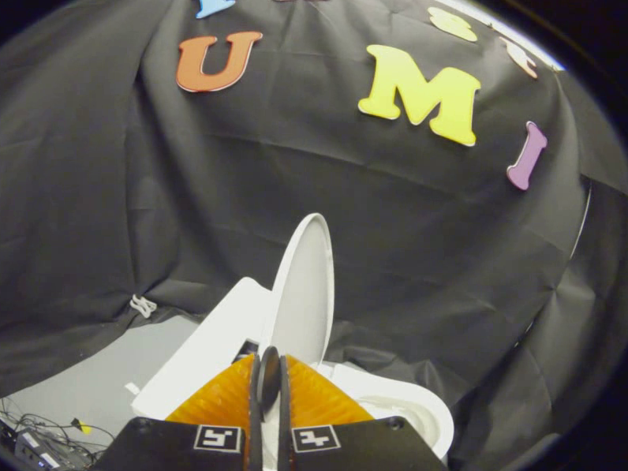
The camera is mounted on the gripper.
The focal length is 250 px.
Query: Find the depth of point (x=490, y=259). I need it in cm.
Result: Approx. 83.1 centimetres.
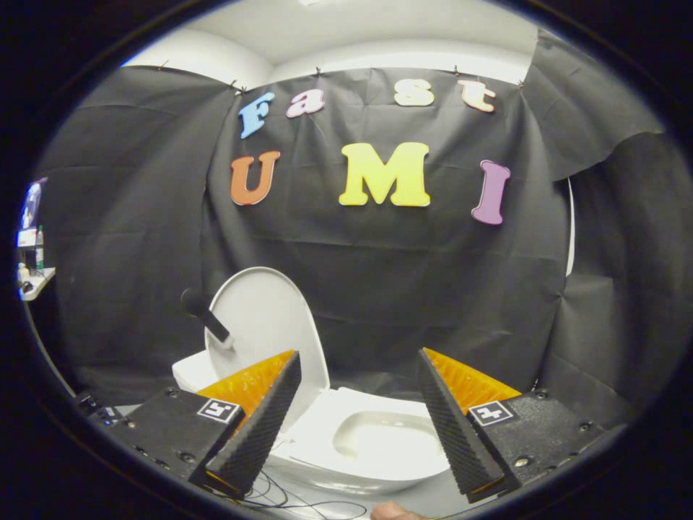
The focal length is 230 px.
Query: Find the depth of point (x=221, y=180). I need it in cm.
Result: Approx. 119.2 centimetres.
